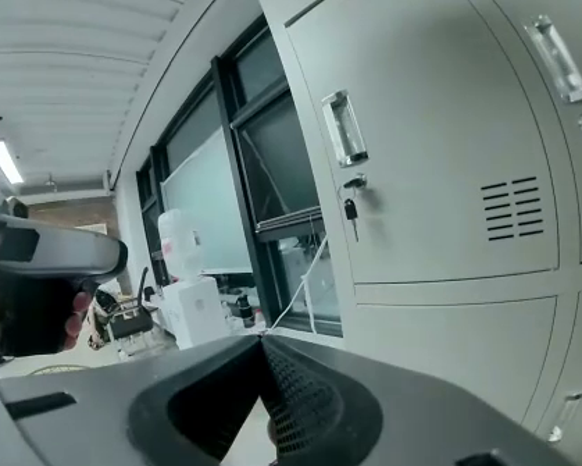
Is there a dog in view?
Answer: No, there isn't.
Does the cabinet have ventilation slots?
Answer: Yes, it does.
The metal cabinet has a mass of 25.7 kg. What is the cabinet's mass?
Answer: 25.7 kg
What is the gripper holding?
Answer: The gripper doesn't appear to be holding anything.
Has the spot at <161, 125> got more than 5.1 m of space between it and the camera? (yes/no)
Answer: No.
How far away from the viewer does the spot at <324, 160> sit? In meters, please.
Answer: 0.30 m.
